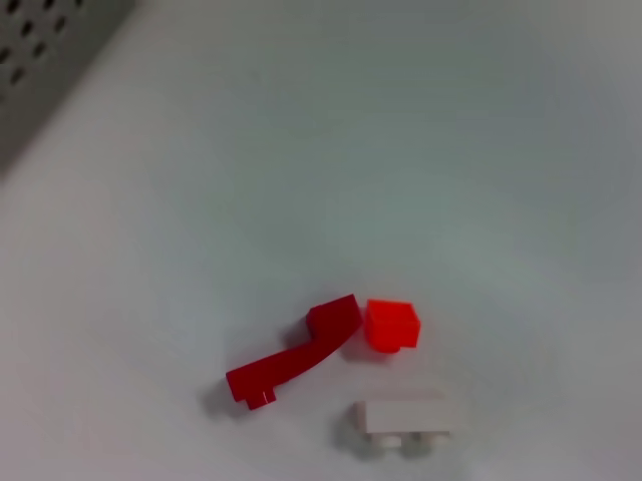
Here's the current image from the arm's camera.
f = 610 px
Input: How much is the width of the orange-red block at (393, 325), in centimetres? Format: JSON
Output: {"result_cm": 1.8}
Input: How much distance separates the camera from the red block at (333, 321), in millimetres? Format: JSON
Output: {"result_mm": 195}
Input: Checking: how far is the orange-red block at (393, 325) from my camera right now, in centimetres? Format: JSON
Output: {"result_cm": 19.4}
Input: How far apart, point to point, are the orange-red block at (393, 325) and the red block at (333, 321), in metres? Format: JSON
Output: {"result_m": 0.019}
